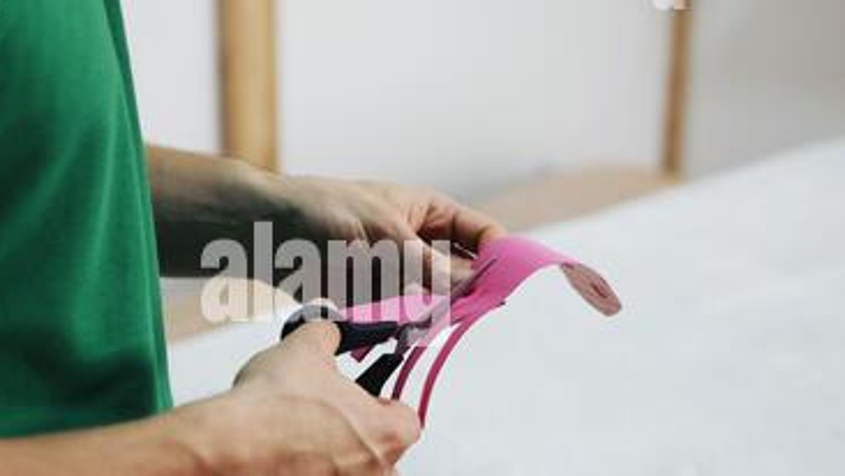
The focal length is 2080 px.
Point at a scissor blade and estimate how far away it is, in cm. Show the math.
Pixel: (437, 310)
Edges: (398, 347), (492, 259)
Apparent size = √((492 − 398)² + (347 − 259)²) = 129 px
True size ≈ 8.1 cm
Depth = focal length × true size / apparent size = 2080 × 8.1 / 129 = 130.6 cm
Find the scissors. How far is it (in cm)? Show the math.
Pixel: (384, 331)
Edges: (282, 338), (492, 264)
Apparent size = √((492 − 282)² + (338 − 264)²) = 223 px
True size ≈ 13.9 cm
Depth = focal length × true size / apparent size = 2080 × 13.9 / 223 = 129.7 cm
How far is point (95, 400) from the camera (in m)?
1.194
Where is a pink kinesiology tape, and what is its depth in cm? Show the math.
Pixel: (481, 303)
Edges: (354, 354), (582, 264)
Apparent size = √((582 − 354)² + (354 − 264)²) = 245 px
True size ≈ 16.1 cm
Depth = focal length × true size / apparent size = 2080 × 16.1 / 245 = 136.7 cm
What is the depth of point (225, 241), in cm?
143.3
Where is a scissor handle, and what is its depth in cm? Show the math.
Pixel: (345, 329)
Edges: (289, 317), (393, 338)
Apparent size = √((393 − 289)² + (338 − 317)²) = 106 px
True size ≈ 6.6 cm
Depth = focal length × true size / apparent size = 2080 × 6.6 / 106 = 129.5 cm
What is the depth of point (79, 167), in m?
1.122
